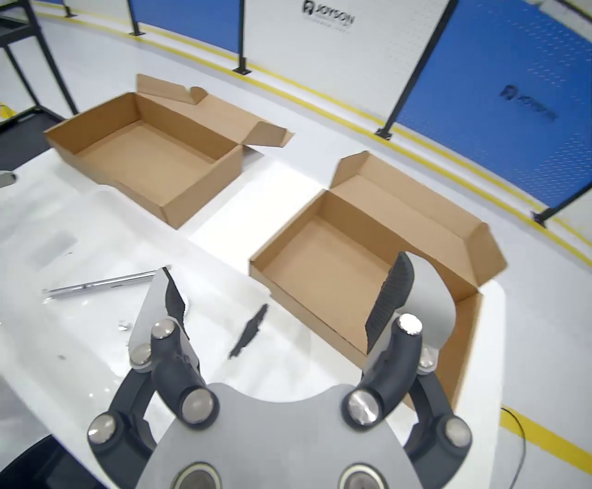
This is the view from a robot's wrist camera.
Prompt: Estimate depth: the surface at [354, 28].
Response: 131.2 cm.

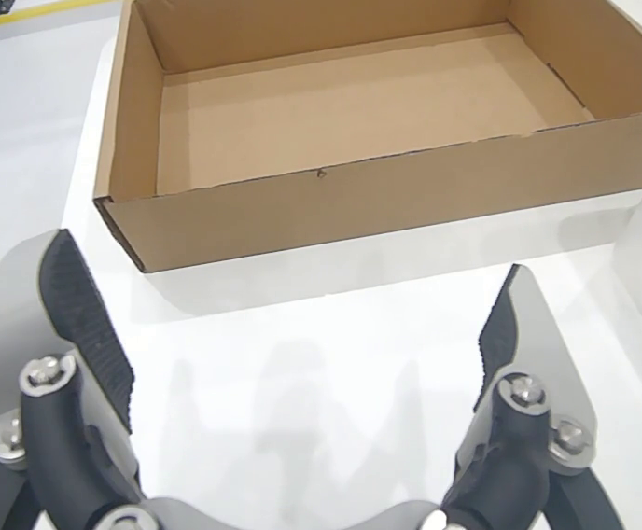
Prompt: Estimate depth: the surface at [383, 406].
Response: 21.2 cm.

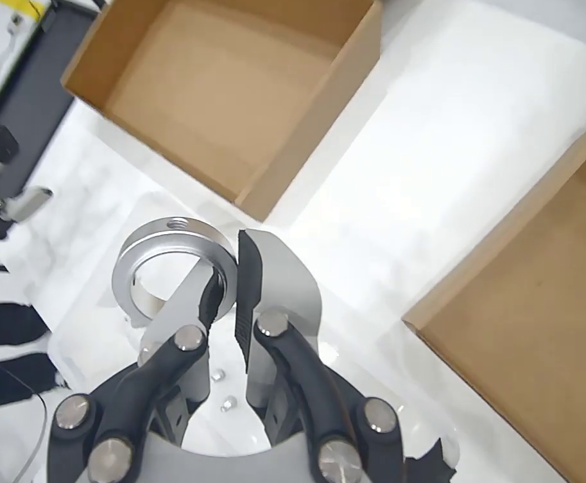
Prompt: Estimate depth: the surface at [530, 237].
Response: 28.3 cm.

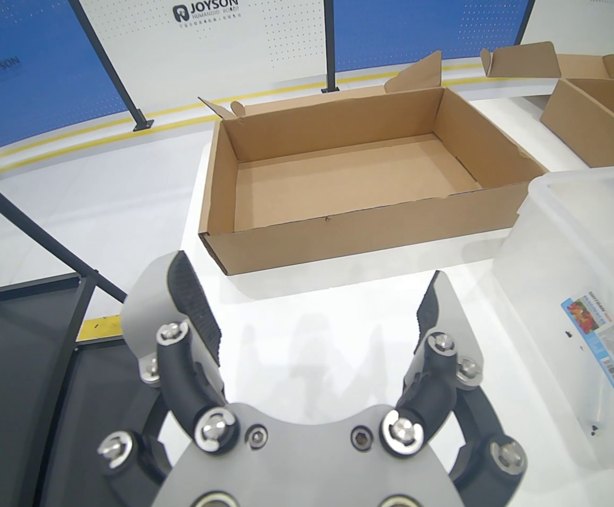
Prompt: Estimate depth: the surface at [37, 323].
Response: 43.8 cm.

